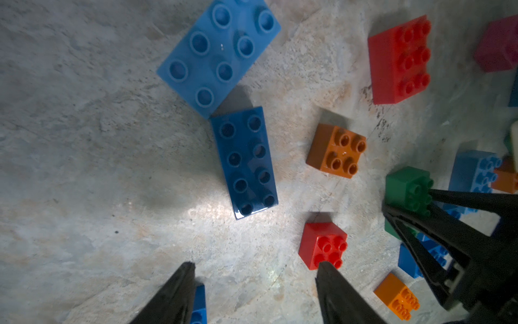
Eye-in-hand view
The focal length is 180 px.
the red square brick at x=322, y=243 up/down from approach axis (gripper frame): 33 mm down
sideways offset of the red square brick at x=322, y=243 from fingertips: 55 mm to the right
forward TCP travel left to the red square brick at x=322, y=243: 44 mm
